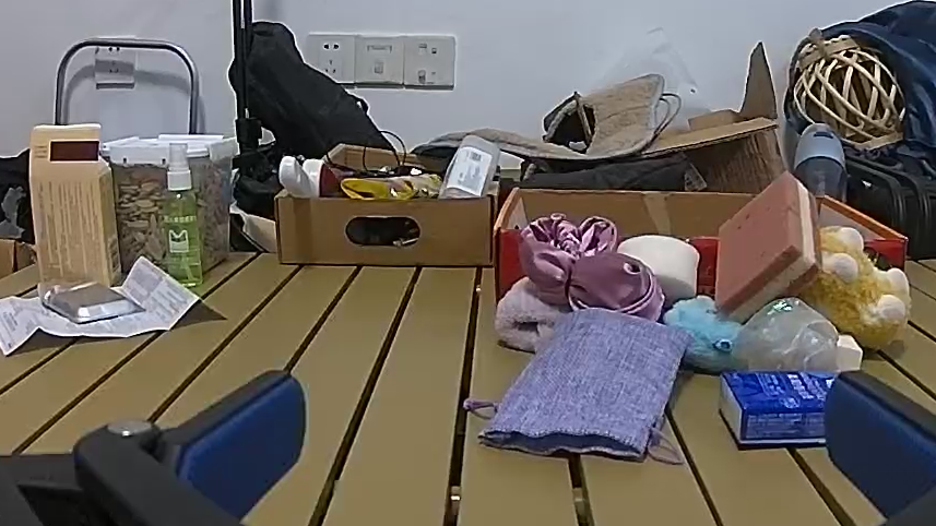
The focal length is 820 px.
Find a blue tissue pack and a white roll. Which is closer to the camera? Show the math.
Blue tissue pack: pixel (774, 408), depth ~ 40.7 cm
White roll: pixel (665, 255), depth ~ 55.5 cm
Comparison: 40.7 < 55.5
Answer: blue tissue pack
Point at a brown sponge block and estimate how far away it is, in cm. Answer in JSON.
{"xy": [769, 259], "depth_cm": 49.6}
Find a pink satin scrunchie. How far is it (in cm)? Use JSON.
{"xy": [578, 259], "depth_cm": 52.8}
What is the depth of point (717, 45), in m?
1.378
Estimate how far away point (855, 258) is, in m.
0.524
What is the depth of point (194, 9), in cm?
130.8
